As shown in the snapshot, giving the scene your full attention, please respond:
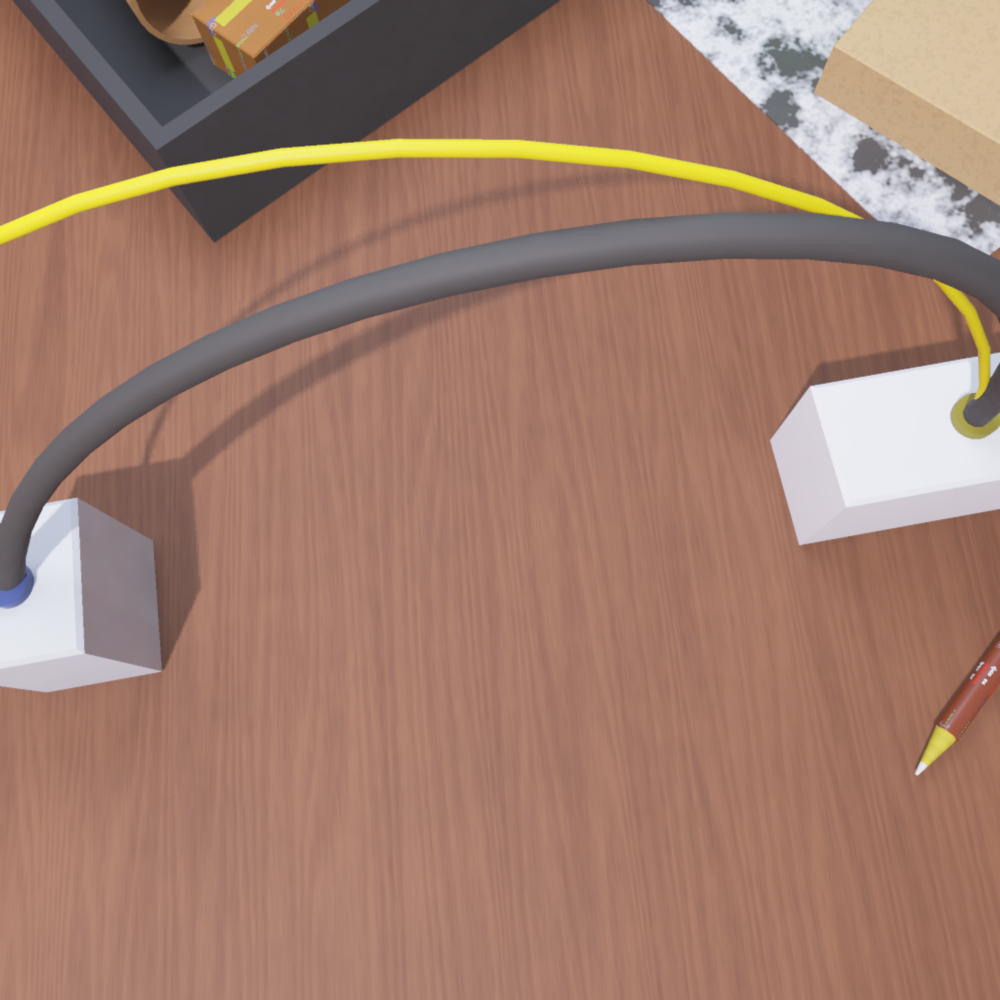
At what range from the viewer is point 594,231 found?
204mm

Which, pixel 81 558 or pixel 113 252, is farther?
pixel 113 252

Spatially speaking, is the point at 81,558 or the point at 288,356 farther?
the point at 288,356

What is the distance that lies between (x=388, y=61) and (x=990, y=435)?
33.5cm

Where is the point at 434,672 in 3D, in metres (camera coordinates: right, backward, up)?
(-0.030, -0.408, -0.079)

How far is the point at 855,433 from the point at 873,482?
0.070 ft

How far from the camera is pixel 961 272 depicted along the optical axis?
222mm

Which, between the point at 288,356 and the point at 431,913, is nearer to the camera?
the point at 431,913

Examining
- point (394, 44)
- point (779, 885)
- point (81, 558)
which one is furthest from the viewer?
point (394, 44)

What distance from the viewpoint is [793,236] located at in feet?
0.670

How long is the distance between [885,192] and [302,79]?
30.0 centimetres

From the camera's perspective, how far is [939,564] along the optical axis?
1.356 ft

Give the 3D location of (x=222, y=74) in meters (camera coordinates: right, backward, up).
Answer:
(-0.155, -0.500, 0.237)

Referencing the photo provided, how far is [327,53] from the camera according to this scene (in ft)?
1.392

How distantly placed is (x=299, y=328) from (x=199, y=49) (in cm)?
37.0

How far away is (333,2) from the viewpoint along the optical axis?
479 mm

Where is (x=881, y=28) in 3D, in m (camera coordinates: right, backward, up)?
(0.193, -0.454, 0.239)

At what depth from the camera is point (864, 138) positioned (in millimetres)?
477

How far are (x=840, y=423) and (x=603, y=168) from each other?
0.204 meters

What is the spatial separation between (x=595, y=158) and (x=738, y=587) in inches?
10.35

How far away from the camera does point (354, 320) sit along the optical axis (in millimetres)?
223

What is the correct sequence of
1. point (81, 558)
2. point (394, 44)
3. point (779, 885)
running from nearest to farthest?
point (81, 558), point (779, 885), point (394, 44)

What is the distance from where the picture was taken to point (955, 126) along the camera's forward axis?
1.451 ft
